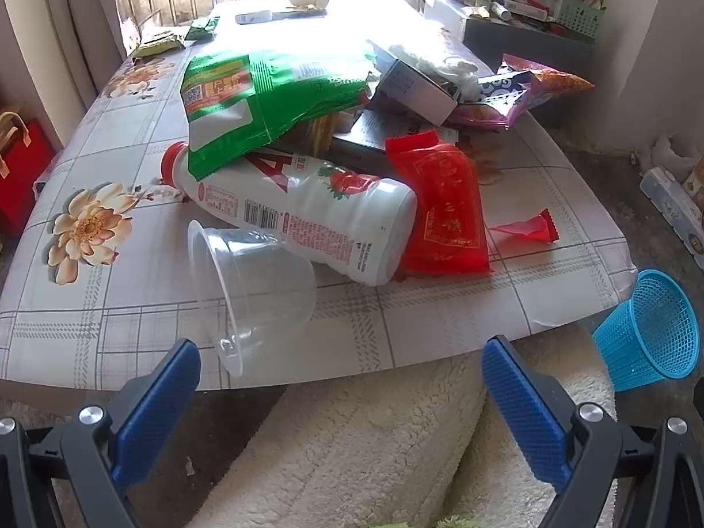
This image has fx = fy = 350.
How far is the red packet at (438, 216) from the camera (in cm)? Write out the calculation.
True size ≈ 10.2 cm
Edge pixels: (428, 131), (445, 273)
Size in the image = √((445 − 428)² + (273 − 131)²) = 143 px
Depth = focal length × true size ÷ size in the image = 350 × 10.2 ÷ 143 = 25.0 cm
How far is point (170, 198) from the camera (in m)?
0.29
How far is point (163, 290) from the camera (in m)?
0.23
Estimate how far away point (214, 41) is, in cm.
52.4
